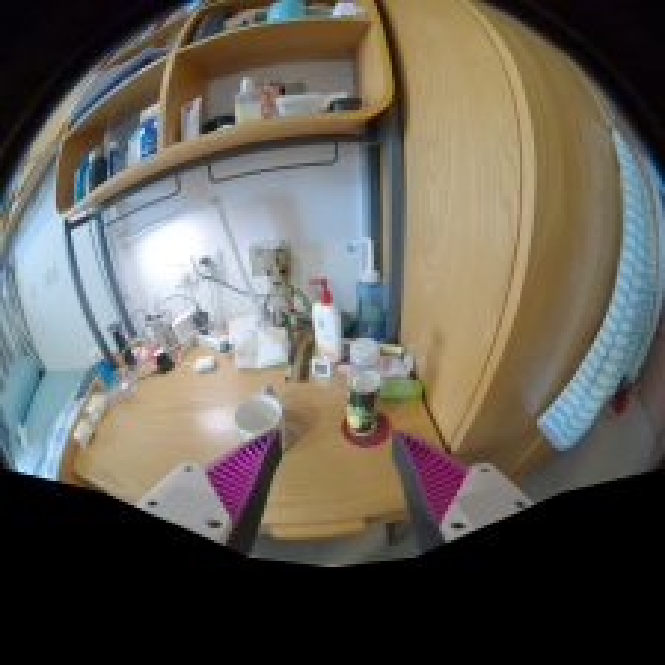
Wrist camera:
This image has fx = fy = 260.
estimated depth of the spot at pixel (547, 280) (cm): 20.4
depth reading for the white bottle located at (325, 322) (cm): 55.7
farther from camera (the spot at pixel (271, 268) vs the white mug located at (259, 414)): spot at pixel (271, 268)
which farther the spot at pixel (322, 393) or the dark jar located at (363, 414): spot at pixel (322, 393)
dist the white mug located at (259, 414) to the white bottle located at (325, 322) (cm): 23.7
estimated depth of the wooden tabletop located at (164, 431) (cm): 44.1
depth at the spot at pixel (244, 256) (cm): 69.9
